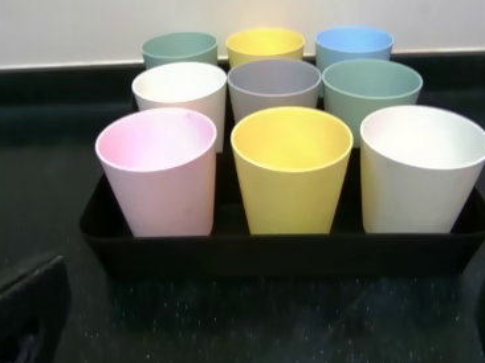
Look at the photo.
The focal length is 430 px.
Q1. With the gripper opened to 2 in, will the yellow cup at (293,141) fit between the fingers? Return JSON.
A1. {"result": false}

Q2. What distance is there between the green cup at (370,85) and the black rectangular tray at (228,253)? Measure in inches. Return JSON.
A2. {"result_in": 8.8}

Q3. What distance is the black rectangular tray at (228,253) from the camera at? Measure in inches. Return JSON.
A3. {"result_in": 10.8}

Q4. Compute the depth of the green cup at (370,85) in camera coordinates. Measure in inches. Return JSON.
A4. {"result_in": 15.9}

